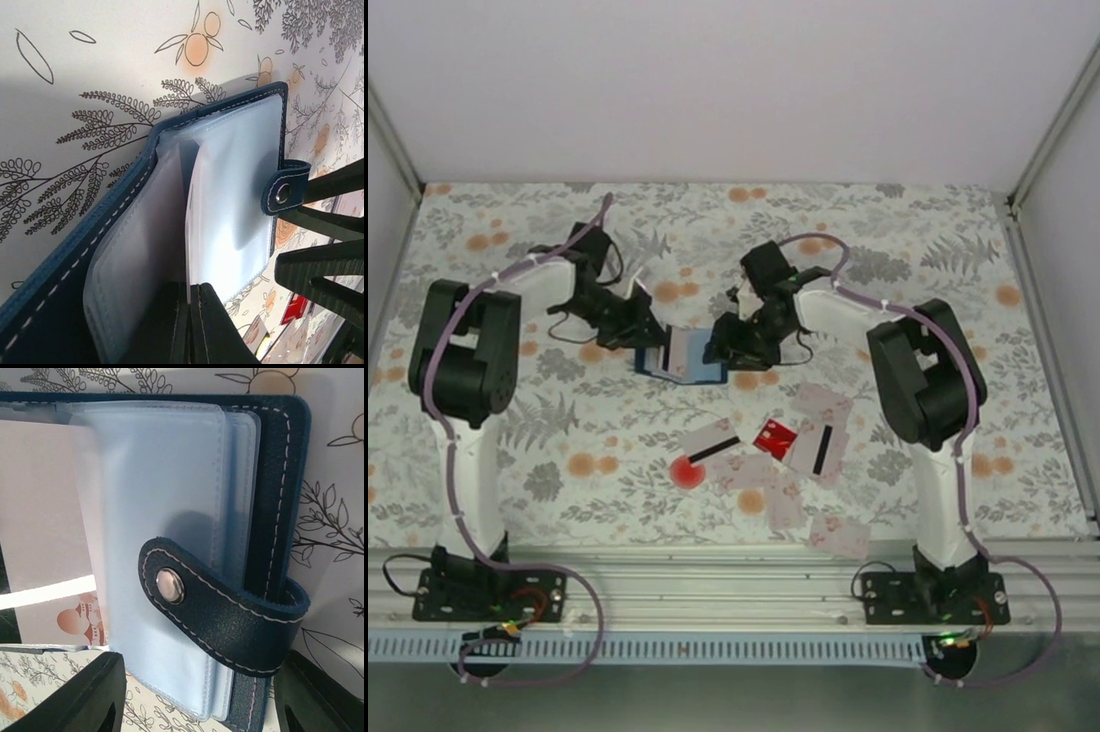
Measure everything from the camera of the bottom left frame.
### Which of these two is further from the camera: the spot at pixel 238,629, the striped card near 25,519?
The striped card near 25,519.

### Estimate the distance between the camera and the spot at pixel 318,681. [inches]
2.7 inches.

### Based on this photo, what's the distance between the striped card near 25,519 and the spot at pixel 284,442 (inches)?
3.2 inches.

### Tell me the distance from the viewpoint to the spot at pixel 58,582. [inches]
4.5 inches.

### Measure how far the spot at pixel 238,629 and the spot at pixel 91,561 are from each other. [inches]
2.2 inches.

